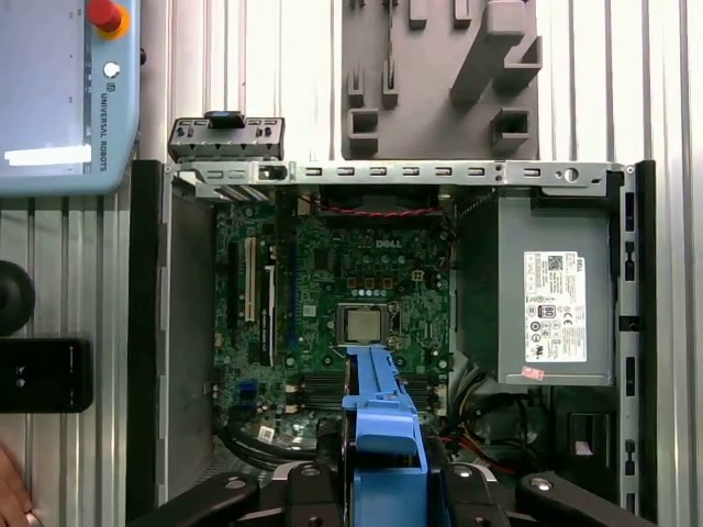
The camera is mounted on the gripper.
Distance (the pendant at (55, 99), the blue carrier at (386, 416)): 0.501 metres
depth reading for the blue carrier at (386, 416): 0.126 metres
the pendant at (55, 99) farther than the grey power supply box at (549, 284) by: 0.143 metres
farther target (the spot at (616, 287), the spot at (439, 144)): the spot at (439, 144)
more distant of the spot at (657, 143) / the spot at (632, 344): the spot at (657, 143)
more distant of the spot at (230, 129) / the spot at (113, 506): the spot at (113, 506)
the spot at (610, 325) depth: 0.299 metres
